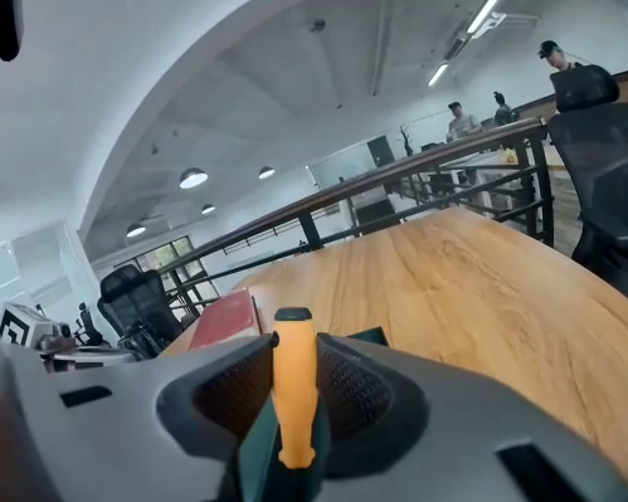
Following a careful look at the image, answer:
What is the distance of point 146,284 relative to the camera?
39.95 inches

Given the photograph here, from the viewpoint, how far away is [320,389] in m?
0.101

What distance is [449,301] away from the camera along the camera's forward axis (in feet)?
0.927

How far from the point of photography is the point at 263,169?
515.2cm

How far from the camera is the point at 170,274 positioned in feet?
4.354

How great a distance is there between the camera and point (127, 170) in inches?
95.27

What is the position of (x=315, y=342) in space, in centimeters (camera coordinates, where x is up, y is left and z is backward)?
(-5.4, -0.1, -10.7)

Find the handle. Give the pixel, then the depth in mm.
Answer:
(295, 389), 100 mm

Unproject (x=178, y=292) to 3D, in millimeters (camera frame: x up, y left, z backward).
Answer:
(-380, 1179, -1408)

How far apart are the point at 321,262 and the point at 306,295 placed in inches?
8.33

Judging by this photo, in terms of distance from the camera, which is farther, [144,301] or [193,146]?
[193,146]

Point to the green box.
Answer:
(258, 476)

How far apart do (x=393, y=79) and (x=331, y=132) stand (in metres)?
2.218

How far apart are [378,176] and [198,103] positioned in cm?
335.8

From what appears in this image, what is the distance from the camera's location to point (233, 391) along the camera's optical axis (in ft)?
0.218

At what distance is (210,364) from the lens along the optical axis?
62mm

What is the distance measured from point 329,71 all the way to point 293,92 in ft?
2.771

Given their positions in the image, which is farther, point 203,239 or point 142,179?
point 203,239
